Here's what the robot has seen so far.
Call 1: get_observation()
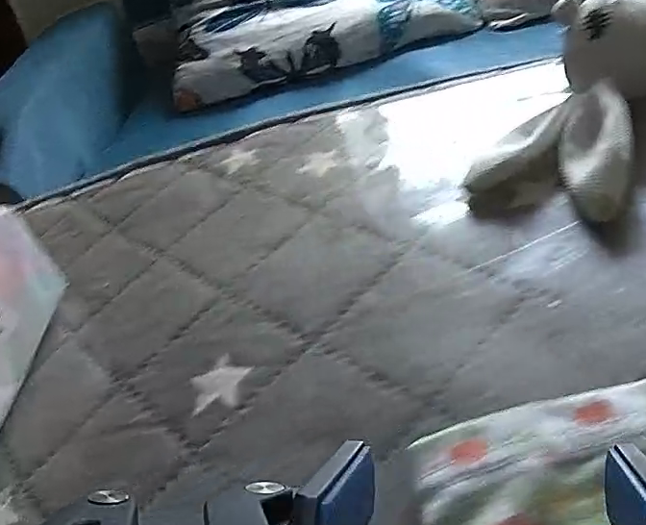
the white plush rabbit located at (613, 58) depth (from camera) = 26.7 cm
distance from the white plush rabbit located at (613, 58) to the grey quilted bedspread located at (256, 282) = 16.9 cm
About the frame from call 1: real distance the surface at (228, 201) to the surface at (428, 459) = 17.9 cm
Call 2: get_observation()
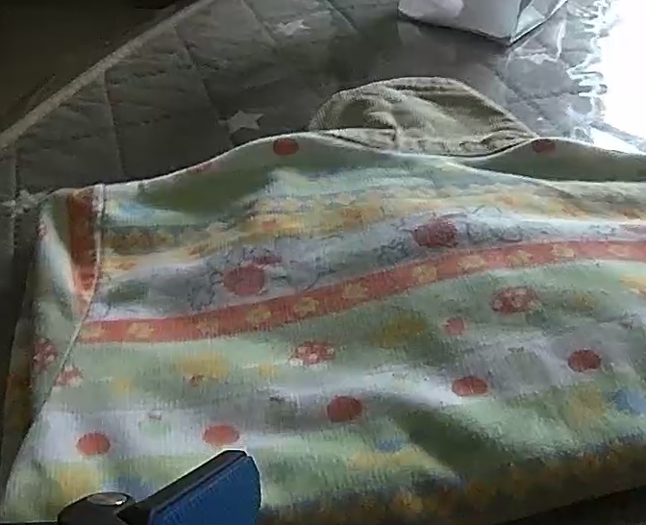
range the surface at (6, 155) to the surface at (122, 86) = 8.0 cm
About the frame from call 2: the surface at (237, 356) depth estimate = 20.6 cm
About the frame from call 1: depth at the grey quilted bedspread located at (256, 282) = 26.9 cm
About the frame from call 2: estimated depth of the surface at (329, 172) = 26.9 cm
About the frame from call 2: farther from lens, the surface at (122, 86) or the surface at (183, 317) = The surface at (122, 86)
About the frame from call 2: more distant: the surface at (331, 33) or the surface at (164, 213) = The surface at (331, 33)
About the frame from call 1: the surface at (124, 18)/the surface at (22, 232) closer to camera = The surface at (22, 232)
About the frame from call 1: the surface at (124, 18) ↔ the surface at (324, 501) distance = 155.3 cm
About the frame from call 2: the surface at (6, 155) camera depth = 32.9 cm
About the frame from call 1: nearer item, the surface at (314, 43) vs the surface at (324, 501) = The surface at (324, 501)
